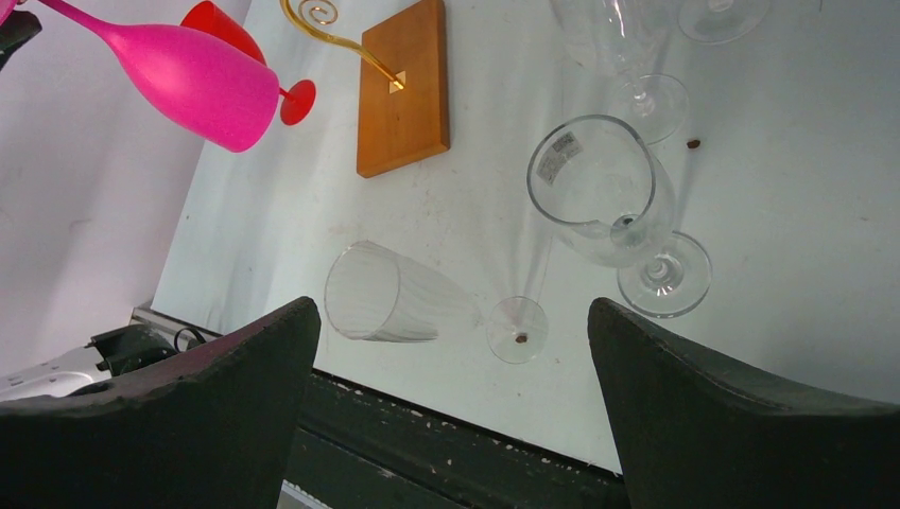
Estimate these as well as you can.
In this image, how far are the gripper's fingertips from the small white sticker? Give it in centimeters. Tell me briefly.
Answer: 9.6 centimetres.
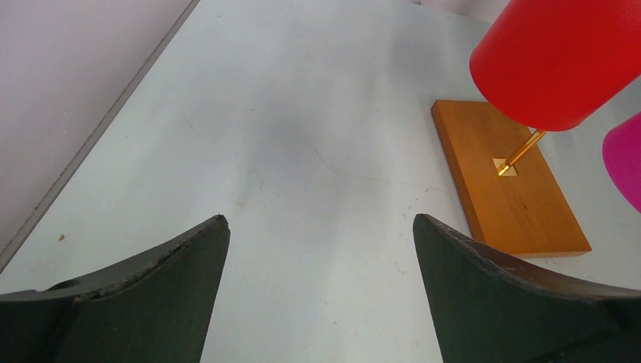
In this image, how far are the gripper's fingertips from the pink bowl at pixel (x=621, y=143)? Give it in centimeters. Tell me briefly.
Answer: 17.8 centimetres.
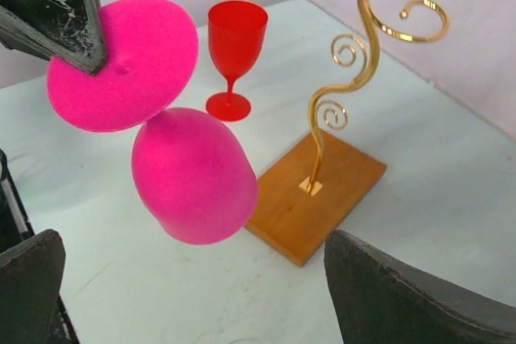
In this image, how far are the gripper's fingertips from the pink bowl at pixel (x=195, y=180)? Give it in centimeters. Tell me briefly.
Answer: 12.2 centimetres.
